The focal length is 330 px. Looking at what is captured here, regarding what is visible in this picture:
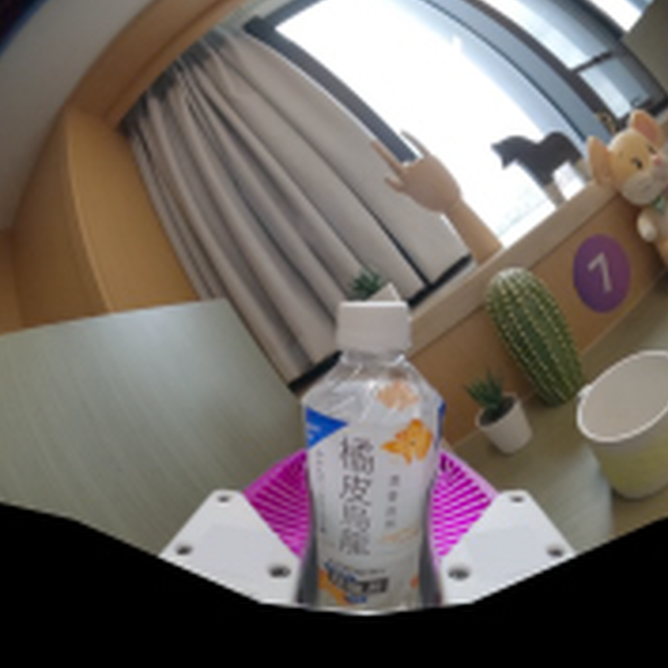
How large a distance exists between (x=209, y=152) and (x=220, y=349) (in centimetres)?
67.3

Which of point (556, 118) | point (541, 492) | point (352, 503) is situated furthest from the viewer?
point (556, 118)

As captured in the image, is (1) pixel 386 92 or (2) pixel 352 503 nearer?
(2) pixel 352 503

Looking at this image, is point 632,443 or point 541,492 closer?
point 632,443

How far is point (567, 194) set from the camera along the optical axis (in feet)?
1.365

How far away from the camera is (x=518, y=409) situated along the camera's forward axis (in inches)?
13.21

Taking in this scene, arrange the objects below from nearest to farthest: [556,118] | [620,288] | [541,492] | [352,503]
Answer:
[352,503] < [541,492] < [620,288] < [556,118]

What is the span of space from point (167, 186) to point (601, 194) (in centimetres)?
114.0

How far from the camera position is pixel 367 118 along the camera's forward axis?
2.877ft

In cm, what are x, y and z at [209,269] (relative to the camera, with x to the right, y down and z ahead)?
(-36.0, -17.8, 88.9)

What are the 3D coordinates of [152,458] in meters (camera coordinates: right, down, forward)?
(-0.159, 0.109, 0.239)

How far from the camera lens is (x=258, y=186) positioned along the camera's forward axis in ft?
2.481

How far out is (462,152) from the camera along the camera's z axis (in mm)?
902

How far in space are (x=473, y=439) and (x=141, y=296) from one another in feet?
2.554

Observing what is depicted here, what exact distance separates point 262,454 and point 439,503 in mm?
310

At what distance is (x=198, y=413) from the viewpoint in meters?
0.324

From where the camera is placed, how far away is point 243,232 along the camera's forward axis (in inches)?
28.81

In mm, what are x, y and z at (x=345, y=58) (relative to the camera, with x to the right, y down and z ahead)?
(11, -1047, 931)

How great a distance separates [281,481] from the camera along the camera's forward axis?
112 mm

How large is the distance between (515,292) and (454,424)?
0.740 feet

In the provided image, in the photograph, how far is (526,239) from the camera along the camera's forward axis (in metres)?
0.385

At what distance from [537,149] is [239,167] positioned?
0.706 meters

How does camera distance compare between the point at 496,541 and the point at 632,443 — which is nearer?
the point at 496,541
